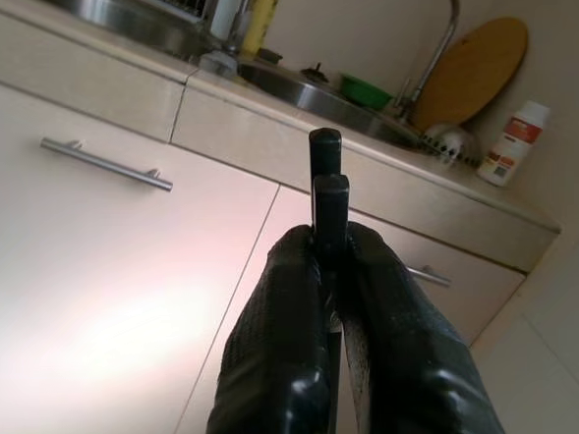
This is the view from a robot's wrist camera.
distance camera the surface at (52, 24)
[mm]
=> 406
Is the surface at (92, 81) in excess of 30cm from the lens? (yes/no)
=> Yes.
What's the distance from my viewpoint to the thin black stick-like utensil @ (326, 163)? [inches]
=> 3.7
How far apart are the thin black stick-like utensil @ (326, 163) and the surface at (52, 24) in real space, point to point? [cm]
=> 44.3
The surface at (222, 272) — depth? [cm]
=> 55.7
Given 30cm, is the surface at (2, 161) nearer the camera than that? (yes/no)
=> No.
